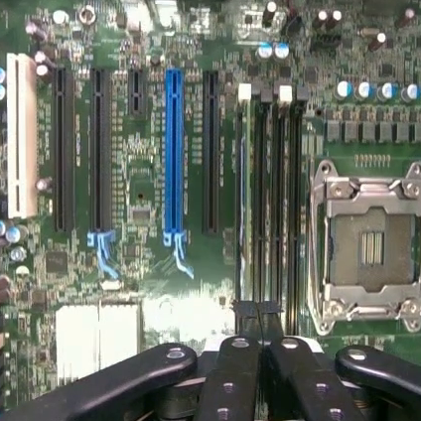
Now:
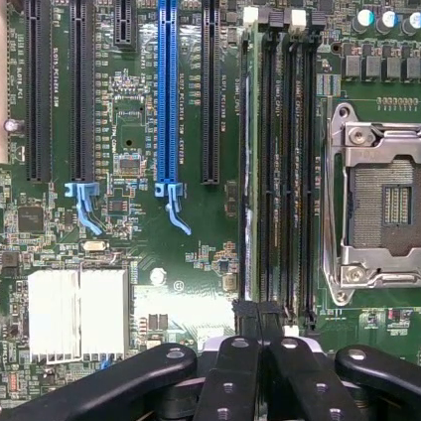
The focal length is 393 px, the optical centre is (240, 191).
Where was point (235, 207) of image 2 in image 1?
[232, 251]
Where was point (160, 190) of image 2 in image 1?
[168, 240]
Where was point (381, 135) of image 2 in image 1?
[358, 189]
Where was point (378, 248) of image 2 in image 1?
[355, 286]
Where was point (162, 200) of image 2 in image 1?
[169, 248]
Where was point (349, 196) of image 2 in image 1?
[329, 241]
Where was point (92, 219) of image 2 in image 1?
[110, 262]
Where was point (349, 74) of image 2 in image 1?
[329, 137]
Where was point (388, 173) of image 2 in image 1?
[364, 221]
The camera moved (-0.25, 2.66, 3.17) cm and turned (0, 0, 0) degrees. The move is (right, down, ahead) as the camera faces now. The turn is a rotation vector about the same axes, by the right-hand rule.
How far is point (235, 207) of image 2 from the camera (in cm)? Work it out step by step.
Match in image 1: (232, 251)
Lens distortion: small
With the camera's turn undone = (232, 251) rotated by (0, 0, 0) degrees = (232, 251)
Disparity in y = 251 - 207 = 44 px
Pixels from centre = 251 - 191 = 60 px
Depth = (focal length · move down - pixels from centre · move ahead) / disparity = (393 · 2.66 - 60 · 3.17) / 44 = (1045.38 - 190.2) / 44 = 855.18 / 44 = 19.4 cm
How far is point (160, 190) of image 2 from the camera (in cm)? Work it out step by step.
Match in image 1: (168, 240)
Lens distortion: small
With the camera's turn undone = (168, 240) rotated by (0, 0, 0) degrees = (168, 240)
Disparity in y = 240 - 190 = 50 px
Pixels from centre = 240 - 191 = 49 px
Depth = (focal length · move down - pixels from centre · move ahead) / disparity = (393 · 2.66 - 49 · 3.17) / 50 = (1045.38 - 155.33) / 50 = 890.05 / 50 = 17.8 cm
